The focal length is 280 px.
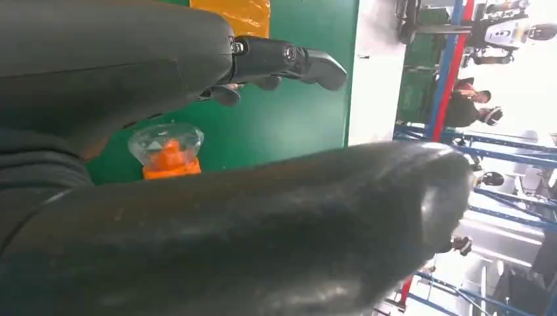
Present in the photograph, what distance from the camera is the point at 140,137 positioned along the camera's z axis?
0.233m

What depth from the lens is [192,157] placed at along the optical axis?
0.243m

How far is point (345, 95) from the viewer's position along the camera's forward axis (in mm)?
670

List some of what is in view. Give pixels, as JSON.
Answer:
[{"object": "bottle cap", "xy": [167, 148]}]
